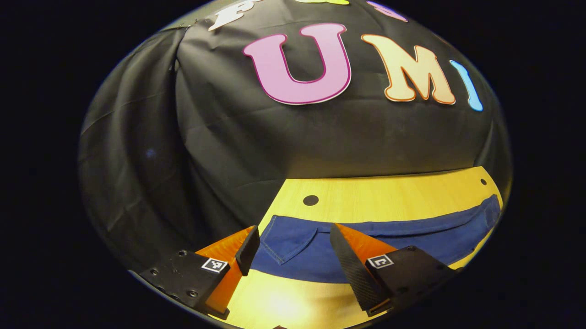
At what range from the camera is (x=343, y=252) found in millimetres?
96

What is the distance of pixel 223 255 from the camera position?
0.08 m
